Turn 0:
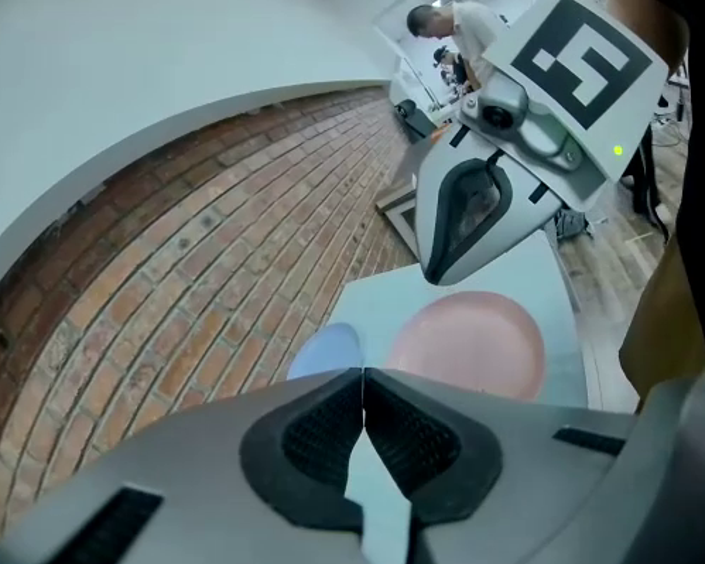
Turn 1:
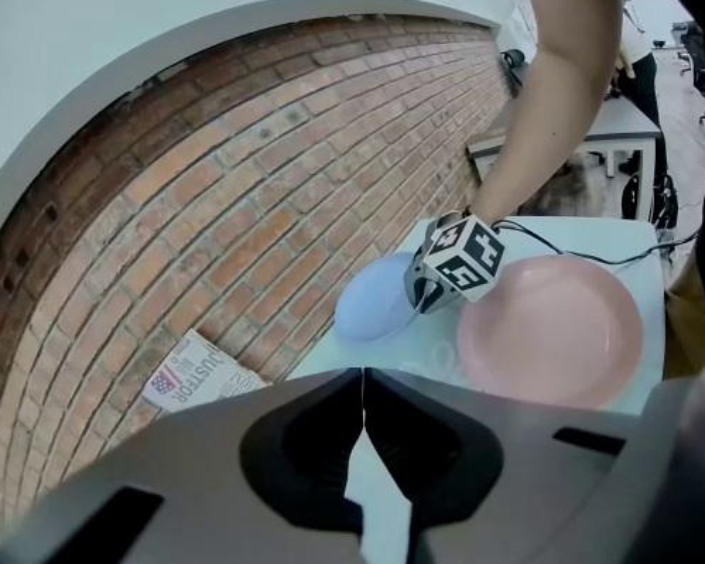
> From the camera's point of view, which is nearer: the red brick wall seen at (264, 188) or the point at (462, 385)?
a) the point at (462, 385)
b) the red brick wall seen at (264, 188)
a
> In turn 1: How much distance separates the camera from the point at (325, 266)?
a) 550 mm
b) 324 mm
a
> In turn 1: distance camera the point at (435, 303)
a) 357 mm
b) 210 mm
a
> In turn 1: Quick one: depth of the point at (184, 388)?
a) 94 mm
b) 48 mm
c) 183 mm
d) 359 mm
d
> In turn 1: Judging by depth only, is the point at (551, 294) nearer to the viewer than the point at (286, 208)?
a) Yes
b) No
a
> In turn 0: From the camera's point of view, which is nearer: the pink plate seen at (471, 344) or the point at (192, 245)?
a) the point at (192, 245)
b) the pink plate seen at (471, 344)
b
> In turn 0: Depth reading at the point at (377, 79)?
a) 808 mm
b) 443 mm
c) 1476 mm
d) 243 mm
c
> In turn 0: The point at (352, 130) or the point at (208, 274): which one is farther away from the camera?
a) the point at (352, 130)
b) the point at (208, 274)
a
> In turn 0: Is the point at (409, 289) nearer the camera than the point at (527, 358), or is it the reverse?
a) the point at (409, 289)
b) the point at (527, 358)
b
